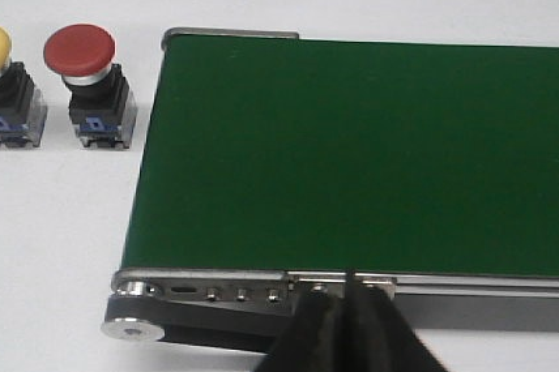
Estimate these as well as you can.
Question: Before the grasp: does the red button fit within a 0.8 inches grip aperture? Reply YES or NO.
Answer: NO.

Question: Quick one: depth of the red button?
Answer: Roughly 14.2 inches.

